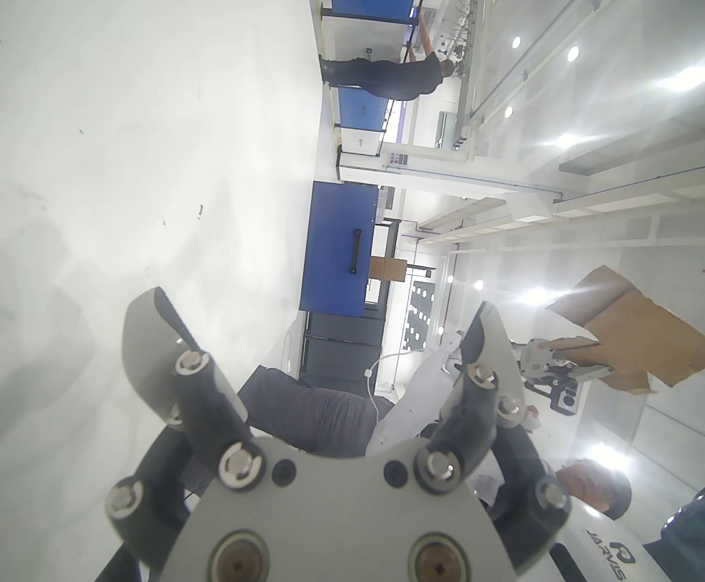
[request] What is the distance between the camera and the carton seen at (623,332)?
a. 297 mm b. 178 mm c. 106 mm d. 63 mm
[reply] a
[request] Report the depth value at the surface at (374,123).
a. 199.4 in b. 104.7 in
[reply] a
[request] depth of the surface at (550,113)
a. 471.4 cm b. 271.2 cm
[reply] a
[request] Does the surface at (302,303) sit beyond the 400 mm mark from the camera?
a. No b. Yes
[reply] b
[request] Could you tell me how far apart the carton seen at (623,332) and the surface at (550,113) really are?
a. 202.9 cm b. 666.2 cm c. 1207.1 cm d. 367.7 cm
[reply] b
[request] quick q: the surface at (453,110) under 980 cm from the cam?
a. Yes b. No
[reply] a
